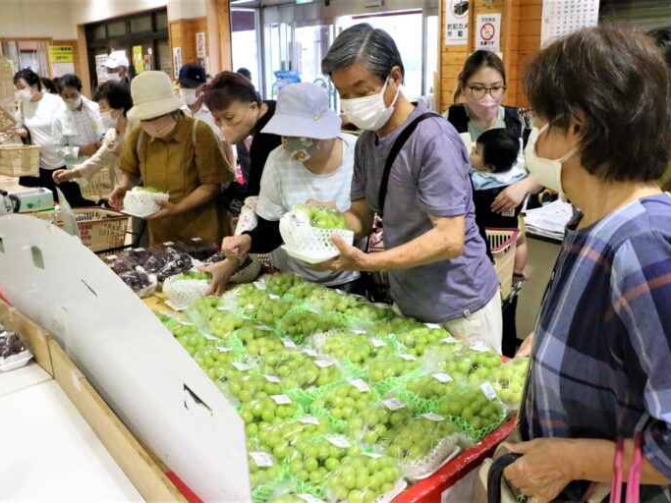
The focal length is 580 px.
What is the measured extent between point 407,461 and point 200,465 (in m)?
0.44

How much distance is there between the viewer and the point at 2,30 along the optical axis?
40.2ft

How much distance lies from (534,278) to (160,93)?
2.36 meters

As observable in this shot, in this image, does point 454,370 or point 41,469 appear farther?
point 454,370

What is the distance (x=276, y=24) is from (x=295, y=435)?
9.32 metres

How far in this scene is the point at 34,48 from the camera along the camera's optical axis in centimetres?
1351

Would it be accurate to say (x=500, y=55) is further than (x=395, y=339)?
Yes

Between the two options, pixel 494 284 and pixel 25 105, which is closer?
pixel 494 284

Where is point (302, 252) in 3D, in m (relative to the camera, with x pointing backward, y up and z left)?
(-1.72, 0.00, 0.10)

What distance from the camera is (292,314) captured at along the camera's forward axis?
191cm

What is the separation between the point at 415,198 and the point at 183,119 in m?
1.62

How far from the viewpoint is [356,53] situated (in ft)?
5.34

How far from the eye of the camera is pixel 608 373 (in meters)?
0.89

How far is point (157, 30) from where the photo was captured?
10686 millimetres

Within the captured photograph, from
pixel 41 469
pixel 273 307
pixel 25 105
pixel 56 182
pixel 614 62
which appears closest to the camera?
pixel 614 62

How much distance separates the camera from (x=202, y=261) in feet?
8.58

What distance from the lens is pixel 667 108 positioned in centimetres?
85

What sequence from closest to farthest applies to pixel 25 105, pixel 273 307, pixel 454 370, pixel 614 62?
pixel 614 62
pixel 454 370
pixel 273 307
pixel 25 105

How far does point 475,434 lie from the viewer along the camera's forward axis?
133 centimetres

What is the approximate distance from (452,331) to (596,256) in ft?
3.45

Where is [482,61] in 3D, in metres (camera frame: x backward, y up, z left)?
(-3.00, 0.98, -0.76)

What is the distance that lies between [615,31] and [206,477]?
98cm

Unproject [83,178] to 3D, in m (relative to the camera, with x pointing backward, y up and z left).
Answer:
(-4.97, 0.63, 2.17)
